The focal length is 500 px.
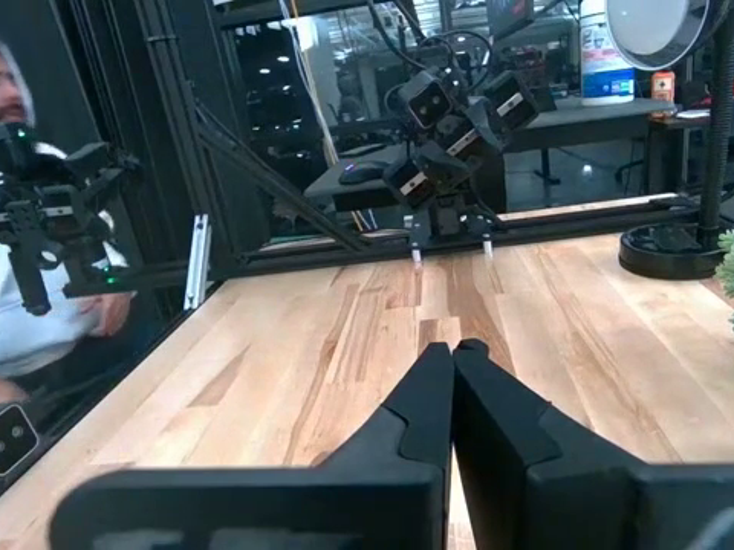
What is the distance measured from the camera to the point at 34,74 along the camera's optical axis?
1.953m

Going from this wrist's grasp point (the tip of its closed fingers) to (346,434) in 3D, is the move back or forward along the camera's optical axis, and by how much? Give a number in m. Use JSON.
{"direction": "forward", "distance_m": 0.275}

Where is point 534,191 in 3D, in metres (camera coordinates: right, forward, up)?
(1.205, 3.472, 0.597)

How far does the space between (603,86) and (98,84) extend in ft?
6.548

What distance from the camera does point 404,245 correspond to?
75.3 centimetres

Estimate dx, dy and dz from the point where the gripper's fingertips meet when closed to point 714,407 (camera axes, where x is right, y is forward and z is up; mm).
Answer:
(225, 219, -74)

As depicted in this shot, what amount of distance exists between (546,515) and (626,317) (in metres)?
0.480

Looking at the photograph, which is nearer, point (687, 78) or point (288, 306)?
point (288, 306)

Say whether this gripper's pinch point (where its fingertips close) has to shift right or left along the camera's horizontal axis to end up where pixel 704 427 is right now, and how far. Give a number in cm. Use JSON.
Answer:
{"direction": "right", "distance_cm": 20.6}

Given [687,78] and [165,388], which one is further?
[687,78]

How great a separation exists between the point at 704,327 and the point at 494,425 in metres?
0.456

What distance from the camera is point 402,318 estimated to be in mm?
557

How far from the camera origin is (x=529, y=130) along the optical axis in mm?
985

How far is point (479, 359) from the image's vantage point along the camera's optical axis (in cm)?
9.2

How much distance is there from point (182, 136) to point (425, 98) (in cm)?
35.7

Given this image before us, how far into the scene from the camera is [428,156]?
548 millimetres

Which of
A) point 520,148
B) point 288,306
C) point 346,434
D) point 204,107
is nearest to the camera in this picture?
point 346,434

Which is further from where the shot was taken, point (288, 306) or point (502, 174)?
point (502, 174)

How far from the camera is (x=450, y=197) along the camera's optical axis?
72.2 centimetres

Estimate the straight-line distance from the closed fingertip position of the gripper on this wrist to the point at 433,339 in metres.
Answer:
0.396

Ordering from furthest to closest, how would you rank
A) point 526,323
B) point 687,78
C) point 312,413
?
point 687,78 → point 526,323 → point 312,413

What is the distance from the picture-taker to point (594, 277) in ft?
1.854

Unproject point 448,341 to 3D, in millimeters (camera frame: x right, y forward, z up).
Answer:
(82, 489, -66)

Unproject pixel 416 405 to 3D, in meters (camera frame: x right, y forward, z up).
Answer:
(0.008, 0.073, -0.019)

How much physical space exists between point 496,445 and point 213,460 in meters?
0.364

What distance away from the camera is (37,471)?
415mm

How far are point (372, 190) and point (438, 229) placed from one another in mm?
323
